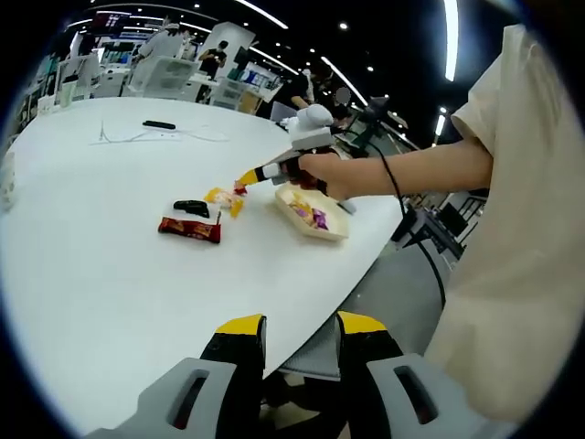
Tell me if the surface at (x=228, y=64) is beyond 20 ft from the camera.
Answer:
no
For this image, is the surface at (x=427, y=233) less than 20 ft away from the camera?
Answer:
yes
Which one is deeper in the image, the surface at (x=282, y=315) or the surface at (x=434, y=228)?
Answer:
Probably the surface at (x=434, y=228).
